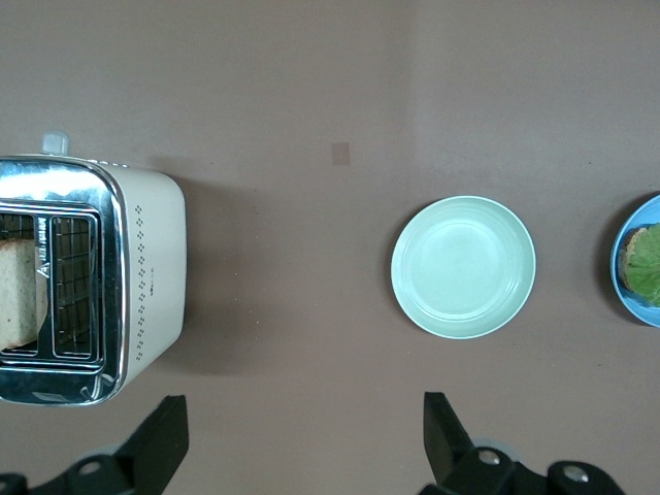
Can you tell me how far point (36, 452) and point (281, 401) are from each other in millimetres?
379

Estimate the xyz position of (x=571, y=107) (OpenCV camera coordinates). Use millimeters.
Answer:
(325, -196, 540)

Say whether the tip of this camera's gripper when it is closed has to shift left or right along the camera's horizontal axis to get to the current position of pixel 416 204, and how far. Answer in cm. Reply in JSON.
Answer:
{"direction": "right", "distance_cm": 12.5}

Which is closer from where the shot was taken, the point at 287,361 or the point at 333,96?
the point at 333,96

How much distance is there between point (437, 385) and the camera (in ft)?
1.932

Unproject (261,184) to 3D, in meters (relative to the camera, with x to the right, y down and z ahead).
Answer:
(-0.099, -0.093, 0.549)

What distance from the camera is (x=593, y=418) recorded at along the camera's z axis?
59.8 cm

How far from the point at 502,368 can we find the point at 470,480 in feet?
1.806

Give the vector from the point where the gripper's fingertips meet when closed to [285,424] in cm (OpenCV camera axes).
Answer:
(-6.2, 19.6, 43.1)

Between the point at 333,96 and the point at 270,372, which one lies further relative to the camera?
the point at 270,372

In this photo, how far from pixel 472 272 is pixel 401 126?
0.740 ft

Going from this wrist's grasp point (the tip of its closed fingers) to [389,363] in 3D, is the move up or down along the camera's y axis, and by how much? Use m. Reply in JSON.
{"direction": "down", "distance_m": 0.101}

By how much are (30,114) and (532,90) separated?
2.227ft

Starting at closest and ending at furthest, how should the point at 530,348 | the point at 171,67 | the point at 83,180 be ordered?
the point at 83,180 → the point at 171,67 → the point at 530,348

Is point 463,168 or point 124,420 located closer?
point 463,168

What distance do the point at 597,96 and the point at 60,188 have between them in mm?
654

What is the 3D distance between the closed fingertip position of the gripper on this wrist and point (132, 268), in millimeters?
303

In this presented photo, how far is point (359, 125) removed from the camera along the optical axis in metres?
0.540

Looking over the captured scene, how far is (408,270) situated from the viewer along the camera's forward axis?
555 mm

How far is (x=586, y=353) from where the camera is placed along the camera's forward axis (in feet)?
1.919

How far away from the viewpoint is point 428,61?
531 millimetres

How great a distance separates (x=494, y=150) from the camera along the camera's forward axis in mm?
546

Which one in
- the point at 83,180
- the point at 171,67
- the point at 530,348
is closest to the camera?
the point at 83,180

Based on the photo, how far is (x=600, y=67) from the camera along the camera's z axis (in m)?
0.534

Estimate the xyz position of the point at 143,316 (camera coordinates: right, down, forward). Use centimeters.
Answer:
(-20.3, 6.9, 42.6)

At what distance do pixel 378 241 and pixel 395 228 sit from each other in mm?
30

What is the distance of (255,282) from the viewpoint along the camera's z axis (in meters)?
0.567
